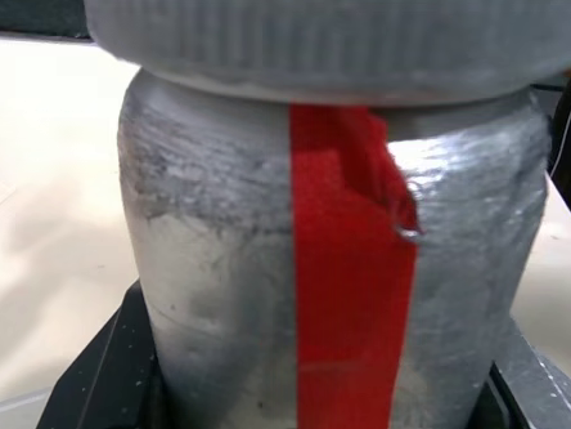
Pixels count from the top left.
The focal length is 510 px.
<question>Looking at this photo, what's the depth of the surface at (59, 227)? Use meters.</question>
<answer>Approx. 0.325 meters.</answer>
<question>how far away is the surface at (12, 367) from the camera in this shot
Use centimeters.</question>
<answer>Approx. 22.6 centimeters.</answer>
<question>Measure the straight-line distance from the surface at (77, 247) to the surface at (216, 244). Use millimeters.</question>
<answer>Approx. 282 millimeters.</answer>
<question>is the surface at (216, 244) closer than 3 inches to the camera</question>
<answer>Yes.</answer>
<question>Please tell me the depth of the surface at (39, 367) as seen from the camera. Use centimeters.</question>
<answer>Approx. 22.6 centimeters.</answer>
